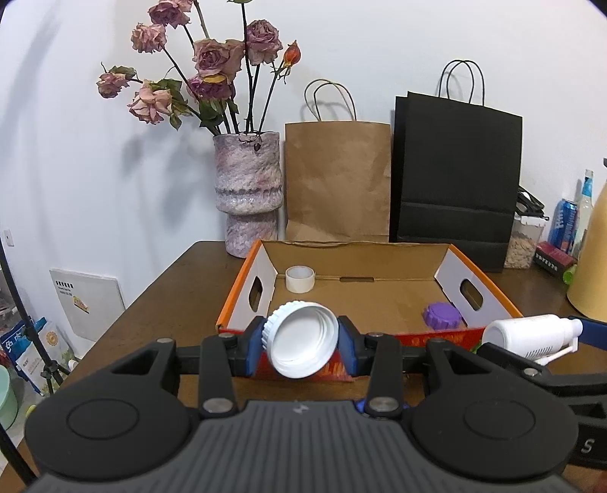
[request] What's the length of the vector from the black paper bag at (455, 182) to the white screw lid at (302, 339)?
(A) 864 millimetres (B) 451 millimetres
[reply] (B)
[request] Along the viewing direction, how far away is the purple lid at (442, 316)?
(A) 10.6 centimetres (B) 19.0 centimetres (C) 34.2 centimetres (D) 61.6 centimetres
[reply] (C)
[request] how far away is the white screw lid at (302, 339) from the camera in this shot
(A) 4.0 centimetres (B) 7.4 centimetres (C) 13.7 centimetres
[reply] (C)
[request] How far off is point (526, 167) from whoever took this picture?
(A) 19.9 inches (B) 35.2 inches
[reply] (A)
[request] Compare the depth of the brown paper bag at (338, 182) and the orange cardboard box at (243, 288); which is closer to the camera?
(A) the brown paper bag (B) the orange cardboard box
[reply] (B)
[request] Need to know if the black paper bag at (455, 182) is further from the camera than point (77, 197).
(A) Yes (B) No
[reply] (B)
